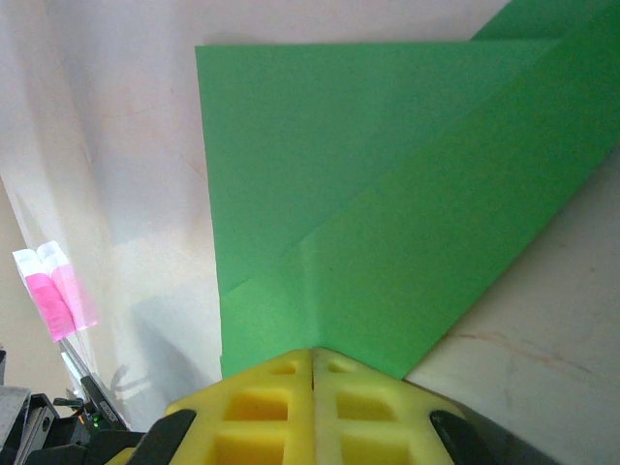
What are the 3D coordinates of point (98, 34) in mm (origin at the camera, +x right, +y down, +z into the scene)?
(-75, -71, 134)

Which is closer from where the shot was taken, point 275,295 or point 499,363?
point 499,363

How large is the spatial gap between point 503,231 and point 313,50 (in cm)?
4.3

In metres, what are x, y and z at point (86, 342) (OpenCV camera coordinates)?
(-0.237, 0.117, 0.403)

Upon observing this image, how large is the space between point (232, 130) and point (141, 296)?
5.31 inches

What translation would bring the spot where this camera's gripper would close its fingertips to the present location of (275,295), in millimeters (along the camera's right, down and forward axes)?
(-10, -17, 5)

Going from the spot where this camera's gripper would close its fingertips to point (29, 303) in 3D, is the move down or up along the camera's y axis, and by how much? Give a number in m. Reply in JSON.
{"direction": "down", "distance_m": 0.081}

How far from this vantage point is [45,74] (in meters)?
0.20

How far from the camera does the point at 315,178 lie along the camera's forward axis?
7.6cm

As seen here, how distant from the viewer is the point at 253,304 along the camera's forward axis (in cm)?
10.9

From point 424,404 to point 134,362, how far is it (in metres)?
0.24

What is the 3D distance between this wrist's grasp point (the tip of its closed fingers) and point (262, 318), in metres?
0.02

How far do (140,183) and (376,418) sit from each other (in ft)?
0.40

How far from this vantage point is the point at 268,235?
9.4 centimetres

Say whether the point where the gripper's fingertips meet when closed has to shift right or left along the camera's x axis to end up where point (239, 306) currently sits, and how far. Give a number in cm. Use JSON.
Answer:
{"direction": "left", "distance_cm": 2.2}

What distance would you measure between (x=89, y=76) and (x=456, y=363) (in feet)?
0.55

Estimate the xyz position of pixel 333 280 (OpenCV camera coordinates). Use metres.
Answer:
(0.005, 0.010, 0.081)

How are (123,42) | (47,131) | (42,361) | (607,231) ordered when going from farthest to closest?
(42,361) → (47,131) → (123,42) → (607,231)

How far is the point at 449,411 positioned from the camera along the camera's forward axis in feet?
0.21

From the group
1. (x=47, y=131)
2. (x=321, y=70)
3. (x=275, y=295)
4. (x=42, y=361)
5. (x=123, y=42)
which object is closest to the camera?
(x=321, y=70)

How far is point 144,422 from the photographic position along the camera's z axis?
296mm

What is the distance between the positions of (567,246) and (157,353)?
8.02 inches

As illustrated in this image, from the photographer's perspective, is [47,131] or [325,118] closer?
[325,118]

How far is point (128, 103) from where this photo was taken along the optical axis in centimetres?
13.3

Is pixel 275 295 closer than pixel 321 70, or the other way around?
pixel 321 70

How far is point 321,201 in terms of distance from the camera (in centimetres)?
7.7

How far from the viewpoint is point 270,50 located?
0.243 feet
